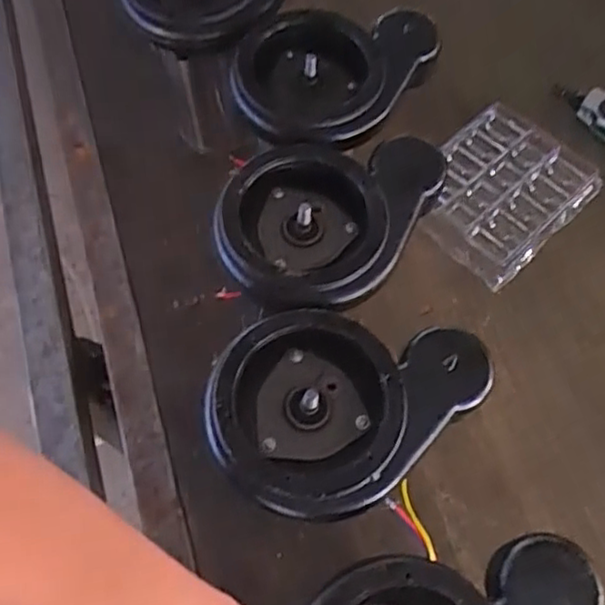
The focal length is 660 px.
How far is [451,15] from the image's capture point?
847 mm

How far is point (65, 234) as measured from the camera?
1382 millimetres

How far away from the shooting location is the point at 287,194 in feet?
1.53

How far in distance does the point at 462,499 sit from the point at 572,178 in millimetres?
338

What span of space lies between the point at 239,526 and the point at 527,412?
263mm

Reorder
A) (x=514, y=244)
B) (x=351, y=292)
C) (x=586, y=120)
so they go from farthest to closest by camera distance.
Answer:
1. (x=586, y=120)
2. (x=514, y=244)
3. (x=351, y=292)

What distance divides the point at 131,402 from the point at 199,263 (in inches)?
5.54

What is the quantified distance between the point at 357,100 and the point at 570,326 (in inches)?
11.87

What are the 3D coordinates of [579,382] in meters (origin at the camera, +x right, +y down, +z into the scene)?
(0.249, 0.072, 0.587)

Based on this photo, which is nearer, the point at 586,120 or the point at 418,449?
the point at 418,449

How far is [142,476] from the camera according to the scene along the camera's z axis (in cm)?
53.5

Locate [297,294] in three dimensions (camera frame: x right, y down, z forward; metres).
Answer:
(-0.003, -0.005, 0.416)

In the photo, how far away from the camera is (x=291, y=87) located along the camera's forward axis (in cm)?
51.1

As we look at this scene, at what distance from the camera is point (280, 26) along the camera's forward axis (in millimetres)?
510

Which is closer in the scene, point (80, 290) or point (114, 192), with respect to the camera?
point (114, 192)

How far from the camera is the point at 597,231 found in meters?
0.66

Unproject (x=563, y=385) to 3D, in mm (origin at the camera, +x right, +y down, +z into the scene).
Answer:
(233, 74, 584)

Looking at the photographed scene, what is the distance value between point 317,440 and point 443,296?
0.891ft

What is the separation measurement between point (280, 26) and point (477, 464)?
38.5 centimetres

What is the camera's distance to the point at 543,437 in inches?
22.05

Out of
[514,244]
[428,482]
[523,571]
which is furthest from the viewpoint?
[514,244]

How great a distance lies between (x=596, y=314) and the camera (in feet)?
2.04

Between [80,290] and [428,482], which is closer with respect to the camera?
[428,482]
